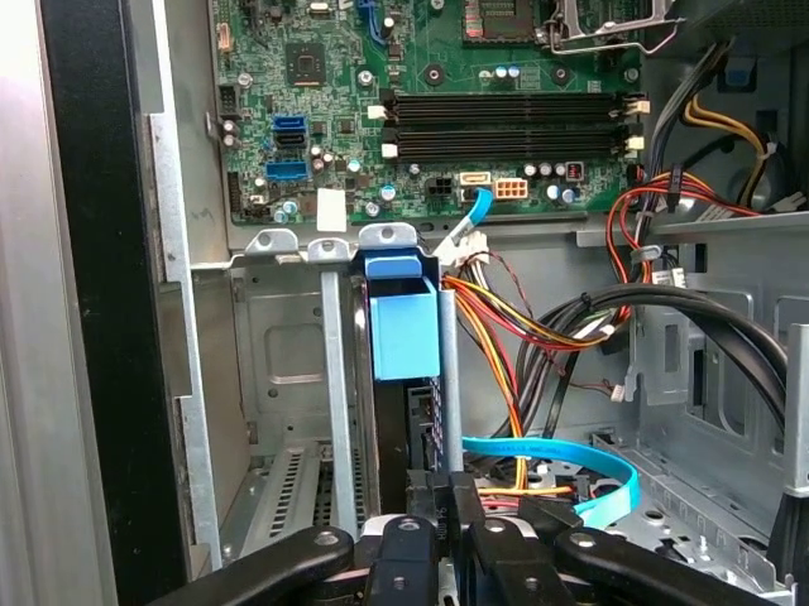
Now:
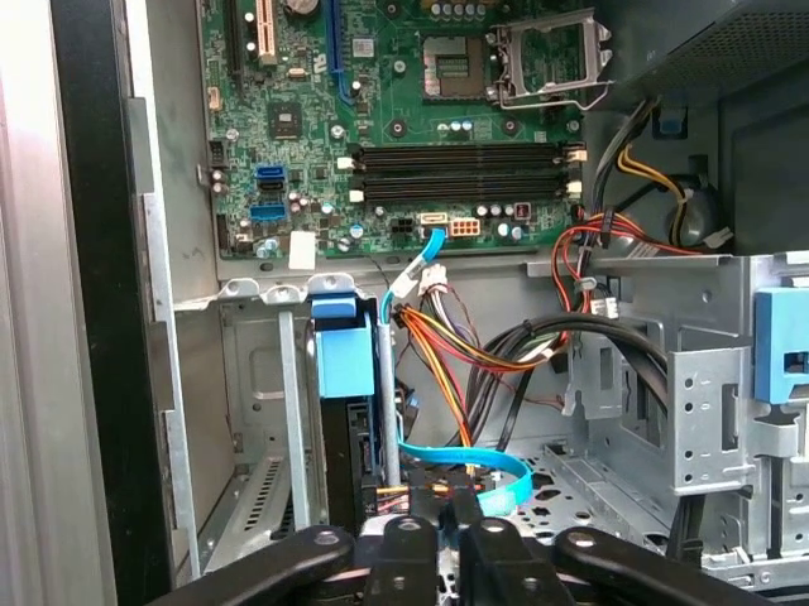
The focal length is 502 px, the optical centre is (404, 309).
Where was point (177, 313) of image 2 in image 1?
[194, 273]
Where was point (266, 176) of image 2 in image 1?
[284, 127]
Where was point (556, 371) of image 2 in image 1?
[605, 353]
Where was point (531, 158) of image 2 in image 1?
[584, 111]
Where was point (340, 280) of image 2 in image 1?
[399, 232]
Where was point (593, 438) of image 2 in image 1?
[645, 426]
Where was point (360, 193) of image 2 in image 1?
[394, 148]
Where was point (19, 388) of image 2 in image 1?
[2, 371]
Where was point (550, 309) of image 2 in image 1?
[601, 283]
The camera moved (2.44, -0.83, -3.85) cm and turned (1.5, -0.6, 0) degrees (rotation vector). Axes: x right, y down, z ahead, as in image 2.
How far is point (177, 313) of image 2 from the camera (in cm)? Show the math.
Same point in image 1: (194, 273)
Lens distortion: small
Corrected for the turn = (194, 273) rotated by (-1.5, 0.6, 0) degrees = (200, 286)
Disparity in y = 286 - 313 = -27 px
Pixels from centre = 286 - 309 = -23 px
Depth = (focal length * move down - pixels from centre * move ahead) / disparity = (502 * (-0.83) - (-23) * (-3.85)) / (-27) = (-416.66 - 88.55) / (-27) = -505.21 / (-27) = 18.7 cm
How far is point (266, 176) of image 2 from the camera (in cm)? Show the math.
Same point in image 1: (284, 127)
Lens distortion: small
Corrected for the turn = (284, 127) rotated by (-1.5, 0.6, 0) degrees = (291, 142)
Disparity in y = 142 - 176 = -34 px
Pixels from centre = 142 - 309 = -167 px
Depth = (focal length * move down - pixels from centre * move ahead) / disparity = (502 * (-0.83) - (-167) * (-3.85)) / (-34) = (-416.66 - 642.95) / (-34) = -1059.61 / (-34) = 31.2 cm
